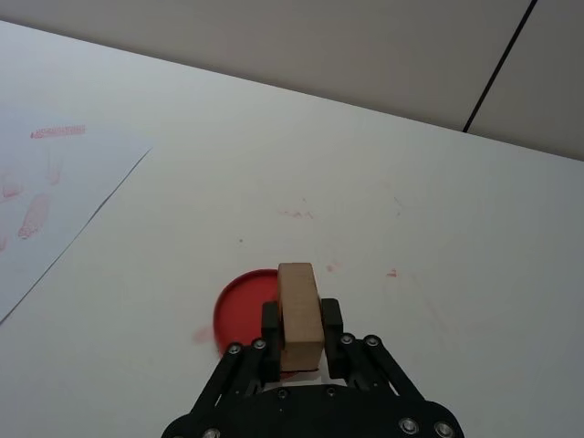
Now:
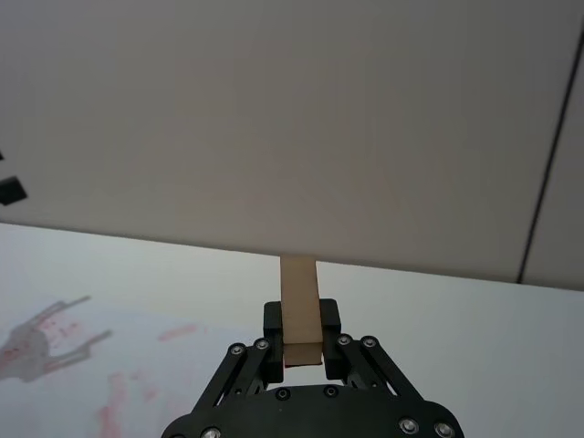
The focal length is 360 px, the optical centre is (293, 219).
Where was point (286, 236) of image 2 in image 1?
[225, 46]
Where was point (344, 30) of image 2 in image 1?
out of view
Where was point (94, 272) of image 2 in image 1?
out of view
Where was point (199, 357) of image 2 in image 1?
[105, 158]
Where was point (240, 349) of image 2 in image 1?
on the gripper
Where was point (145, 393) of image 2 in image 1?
[30, 189]
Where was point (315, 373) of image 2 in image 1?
[246, 185]
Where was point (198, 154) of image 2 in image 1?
out of view
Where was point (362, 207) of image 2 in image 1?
[324, 14]
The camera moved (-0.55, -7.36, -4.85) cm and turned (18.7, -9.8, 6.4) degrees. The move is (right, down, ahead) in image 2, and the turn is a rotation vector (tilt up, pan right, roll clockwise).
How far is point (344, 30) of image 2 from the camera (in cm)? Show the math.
Match in image 1: out of view, so can't triangulate
Estimated depth ≈ 36.7 cm
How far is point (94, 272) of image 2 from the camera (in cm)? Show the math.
Match in image 1: out of view, so can't triangulate
Estimated depth ≈ 50.1 cm
